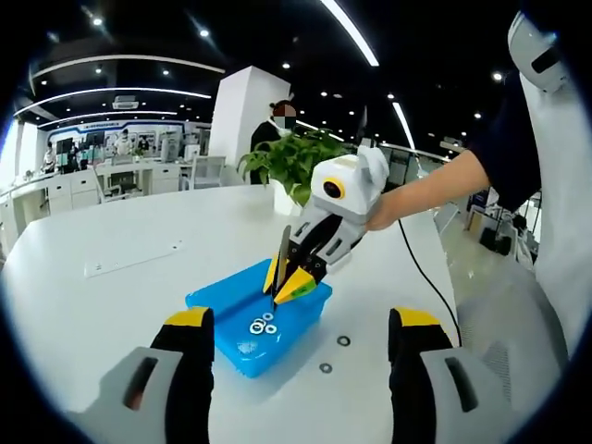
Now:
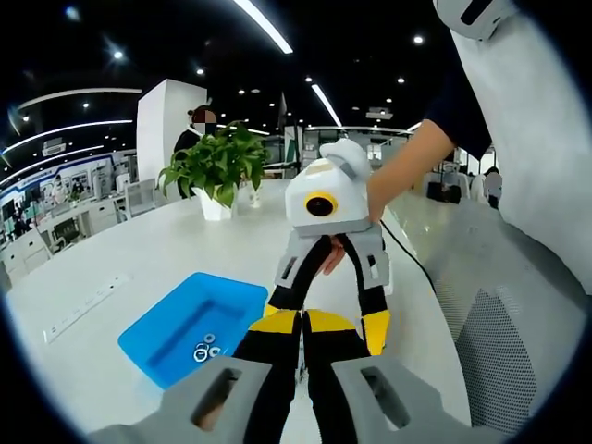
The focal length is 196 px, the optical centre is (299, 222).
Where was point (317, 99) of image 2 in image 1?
[396, 117]
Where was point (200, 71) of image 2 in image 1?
[286, 65]
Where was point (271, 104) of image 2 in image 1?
[351, 112]
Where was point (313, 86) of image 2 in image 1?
[394, 103]
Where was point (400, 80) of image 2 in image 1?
[477, 116]
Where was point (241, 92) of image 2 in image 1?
[324, 94]
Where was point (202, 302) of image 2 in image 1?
hidden
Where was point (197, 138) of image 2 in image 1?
[276, 131]
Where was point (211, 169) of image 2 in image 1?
[292, 167]
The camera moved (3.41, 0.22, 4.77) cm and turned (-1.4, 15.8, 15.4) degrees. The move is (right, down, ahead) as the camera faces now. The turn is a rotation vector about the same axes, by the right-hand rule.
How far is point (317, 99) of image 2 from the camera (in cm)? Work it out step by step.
Match in image 1: (396, 117)
Lens distortion: too large to triangulate
Estimated depth ≈ 416.8 cm
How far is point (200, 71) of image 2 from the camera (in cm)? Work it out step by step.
Match in image 1: (286, 65)
Lens distortion: too large to triangulate
Estimated depth ≈ 230.3 cm
